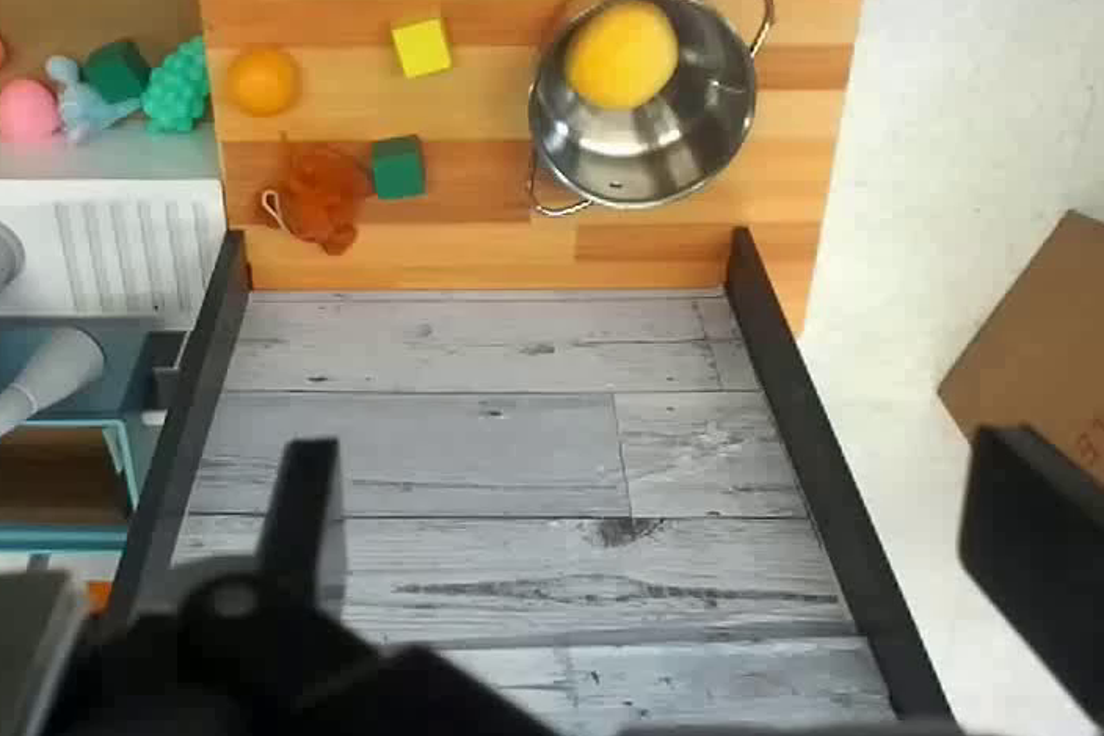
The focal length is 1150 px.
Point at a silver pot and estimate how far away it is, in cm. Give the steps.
Location: (715, 131)
Edge pixels: (528, 108), (756, 90)
Apparent size = sqrt((756 - 528)^2 + (108 - 90)^2) = 229 px
Physical size ≈ 13.5 cm
Depth = focal length * physical size / apparent size = 1150 * 13.5 / 229 = 67.8 cm
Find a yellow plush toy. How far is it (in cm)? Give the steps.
Location: (623, 54)
Edge pixels: (577, 92), (667, 22)
Apparent size = sqrt((667 - 577)^2 + (92 - 22)^2) = 114 px
Physical size ≈ 6.5 cm
Depth = focal length * physical size / apparent size = 1150 * 6.5 / 114 = 65.6 cm
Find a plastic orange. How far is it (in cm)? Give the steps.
Location: (262, 82)
Edge pixels: (223, 82), (301, 82)
Apparent size = 301 - 223 = 78 px
Physical size ≈ 4.8 cm
Depth = focal length * physical size / apparent size = 1150 * 4.8 / 78 = 70.8 cm
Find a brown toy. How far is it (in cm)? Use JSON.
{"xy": [322, 195], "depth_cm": 71.9}
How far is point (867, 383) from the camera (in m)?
1.427
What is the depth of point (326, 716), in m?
0.090
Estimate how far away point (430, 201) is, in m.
0.746
